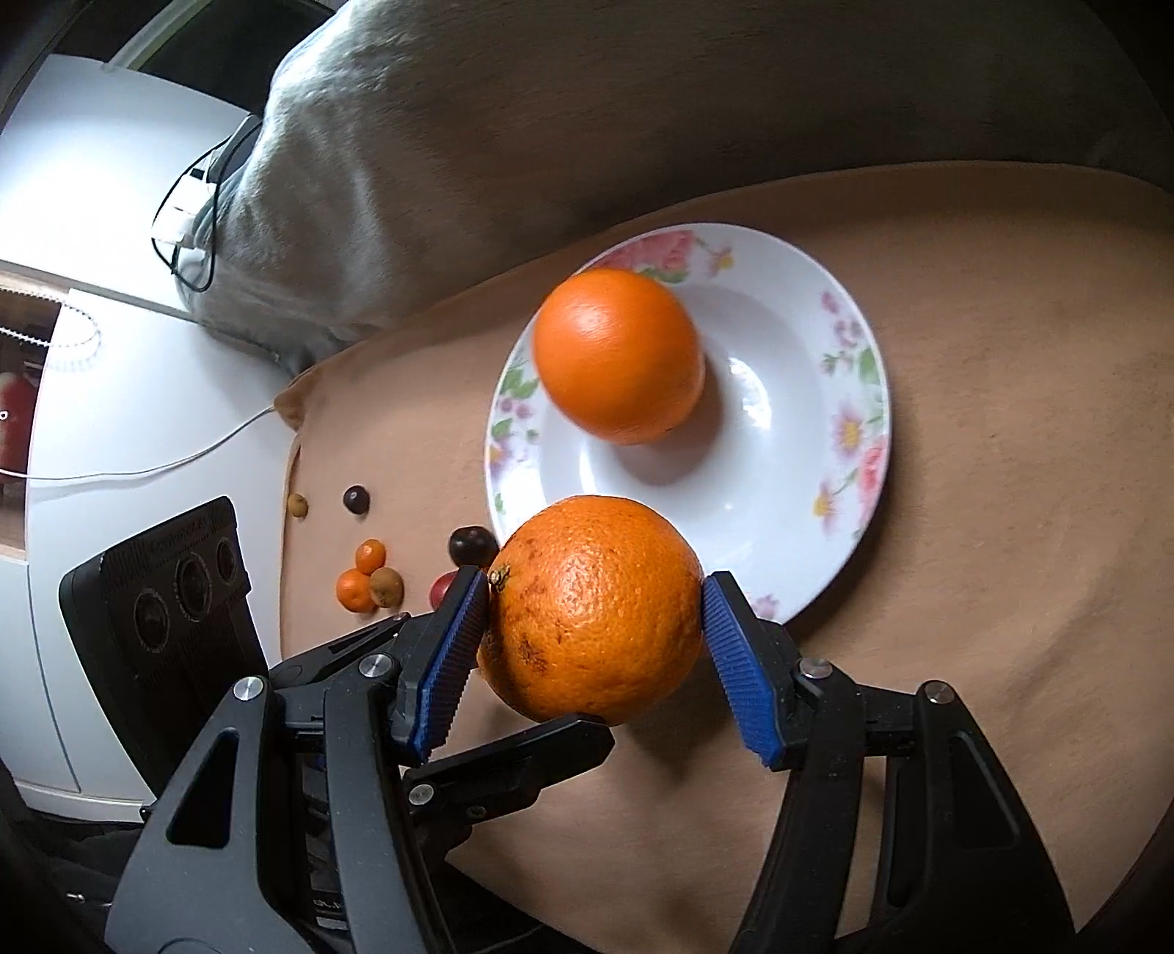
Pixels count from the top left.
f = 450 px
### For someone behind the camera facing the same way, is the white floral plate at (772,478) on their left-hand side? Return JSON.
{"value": "no"}

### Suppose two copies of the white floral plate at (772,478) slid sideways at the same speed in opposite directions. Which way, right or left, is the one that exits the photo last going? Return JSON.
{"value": "left"}

